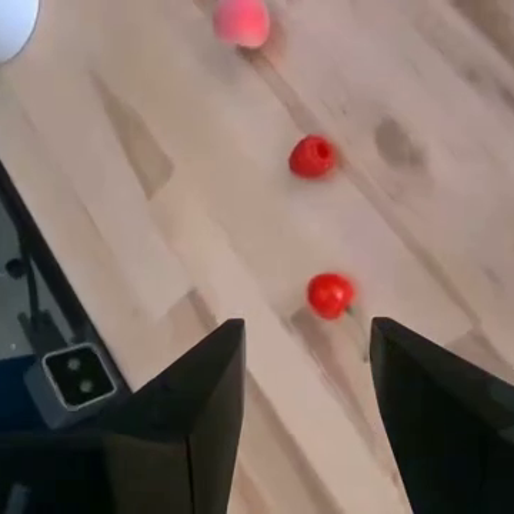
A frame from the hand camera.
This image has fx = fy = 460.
Cropping away the lower part of the picture bit by bit, which of the red berry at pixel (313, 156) or the red cherry at pixel (333, 293) is the last to remain?
the red berry
After turning the picture upside down, would the red cherry at pixel (333, 293) end up nearer the bottom edge than the red berry?
no
